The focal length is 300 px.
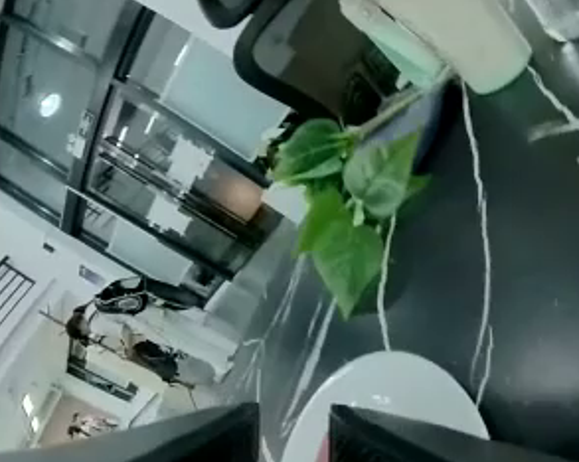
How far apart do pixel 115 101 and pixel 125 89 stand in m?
0.214

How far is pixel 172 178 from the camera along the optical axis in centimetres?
366.1

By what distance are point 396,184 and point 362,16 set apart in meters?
0.146

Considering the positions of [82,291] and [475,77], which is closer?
[475,77]

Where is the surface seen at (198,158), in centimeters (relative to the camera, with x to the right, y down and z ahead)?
(-107.4, -86.3, 348.3)

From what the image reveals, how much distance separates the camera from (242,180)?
358.7 centimetres

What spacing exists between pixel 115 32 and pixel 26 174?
109.91 inches

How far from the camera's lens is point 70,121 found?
11.038 feet

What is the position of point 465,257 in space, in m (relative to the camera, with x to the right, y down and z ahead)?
(0.110, 0.015, 0.171)

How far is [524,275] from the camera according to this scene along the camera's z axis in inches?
5.05

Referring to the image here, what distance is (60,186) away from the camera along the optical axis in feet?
12.929

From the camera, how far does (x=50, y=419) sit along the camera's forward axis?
534.7 cm

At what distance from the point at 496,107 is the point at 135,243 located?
4874 millimetres

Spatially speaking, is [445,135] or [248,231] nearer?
[445,135]

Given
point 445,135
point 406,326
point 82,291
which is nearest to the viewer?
point 406,326

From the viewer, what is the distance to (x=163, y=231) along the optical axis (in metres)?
4.156

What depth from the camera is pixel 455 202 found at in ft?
0.678

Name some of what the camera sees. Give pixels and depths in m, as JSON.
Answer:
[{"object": "sprig", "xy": [356, 184], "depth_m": 0.257}, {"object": "plate", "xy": [410, 385], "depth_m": 0.146}]
